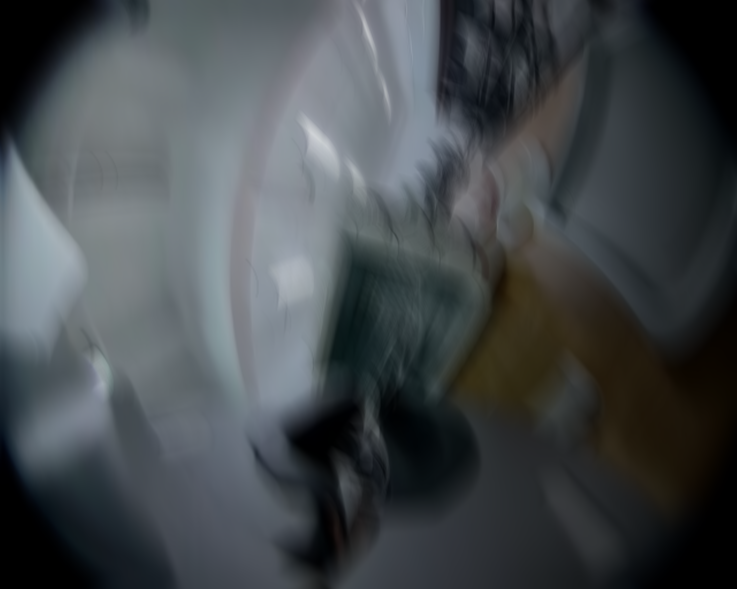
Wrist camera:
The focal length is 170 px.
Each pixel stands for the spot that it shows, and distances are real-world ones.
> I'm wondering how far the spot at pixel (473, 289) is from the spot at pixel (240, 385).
260.3 cm or so.
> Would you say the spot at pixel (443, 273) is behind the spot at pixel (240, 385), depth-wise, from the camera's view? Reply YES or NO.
NO
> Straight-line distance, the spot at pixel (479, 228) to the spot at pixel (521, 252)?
It comes to 20.8 cm.
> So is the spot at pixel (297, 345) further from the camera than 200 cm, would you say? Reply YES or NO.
YES
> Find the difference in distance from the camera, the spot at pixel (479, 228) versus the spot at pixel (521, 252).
By about 17.2 cm.
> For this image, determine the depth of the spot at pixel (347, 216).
Estimated at 25.3 cm.
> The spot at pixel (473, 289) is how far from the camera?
Depth: 25.5 cm.
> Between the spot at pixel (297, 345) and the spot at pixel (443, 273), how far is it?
Straight line: 395.8 cm.
